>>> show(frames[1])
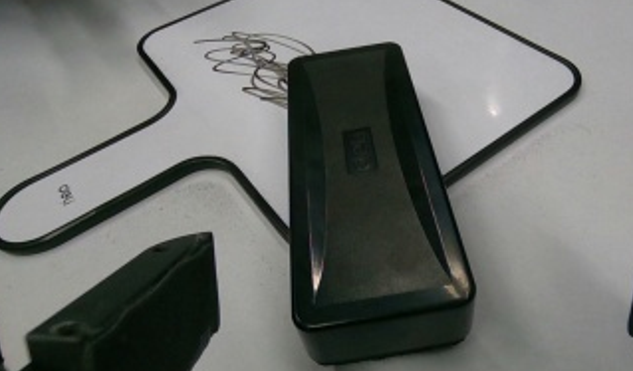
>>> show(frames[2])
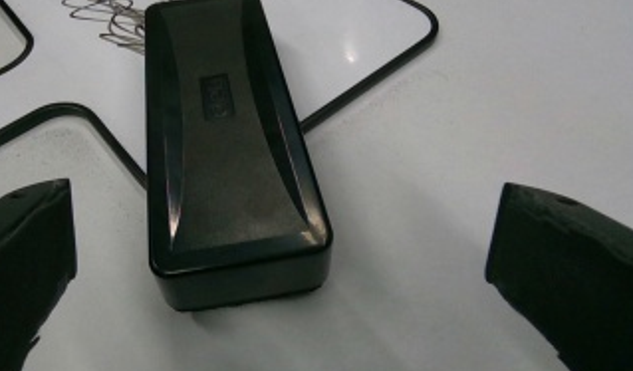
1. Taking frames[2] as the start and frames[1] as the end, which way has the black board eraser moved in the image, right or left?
Right.
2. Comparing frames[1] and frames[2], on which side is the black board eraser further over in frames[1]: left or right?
Right.
